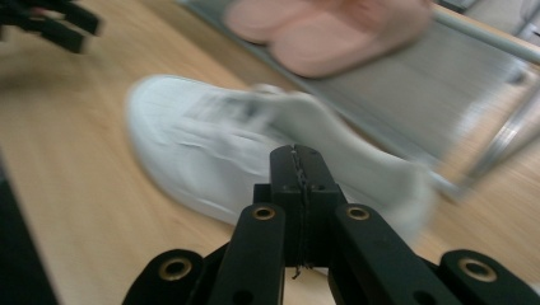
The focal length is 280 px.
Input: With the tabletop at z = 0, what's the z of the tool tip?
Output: 14.2 cm.
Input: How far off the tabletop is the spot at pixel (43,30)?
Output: 8.0 cm.
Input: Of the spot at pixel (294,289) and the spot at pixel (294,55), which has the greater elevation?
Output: The spot at pixel (294,55).
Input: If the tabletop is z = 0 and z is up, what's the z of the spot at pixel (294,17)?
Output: 2.8 cm.
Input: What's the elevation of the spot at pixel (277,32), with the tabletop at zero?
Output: 2.3 cm.
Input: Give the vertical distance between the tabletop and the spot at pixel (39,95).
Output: 0.0 cm.
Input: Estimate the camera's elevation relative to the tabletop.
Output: 24.0 cm.
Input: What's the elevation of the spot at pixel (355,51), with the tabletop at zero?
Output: 2.7 cm.
